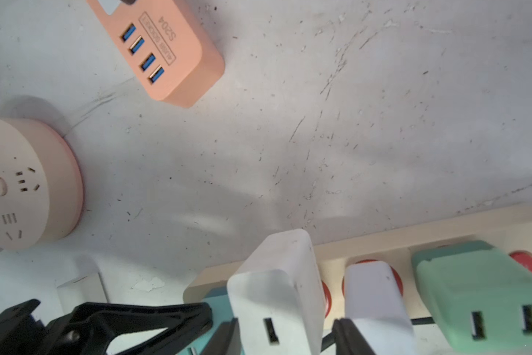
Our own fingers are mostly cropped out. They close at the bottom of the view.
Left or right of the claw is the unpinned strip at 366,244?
right

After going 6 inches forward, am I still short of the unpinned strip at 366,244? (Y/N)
N

